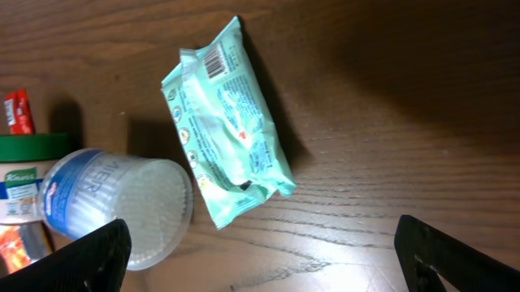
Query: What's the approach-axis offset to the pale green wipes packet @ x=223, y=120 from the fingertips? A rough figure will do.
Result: Roughly 10 centimetres
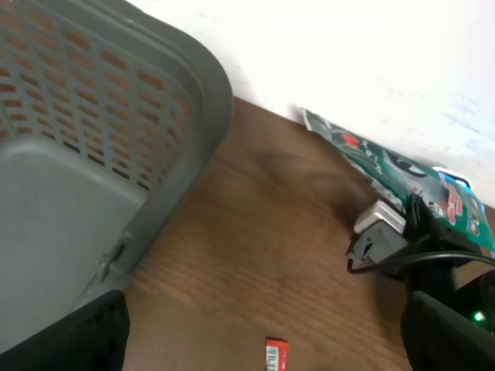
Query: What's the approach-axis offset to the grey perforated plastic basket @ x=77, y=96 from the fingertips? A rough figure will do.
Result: Roughly 31 centimetres
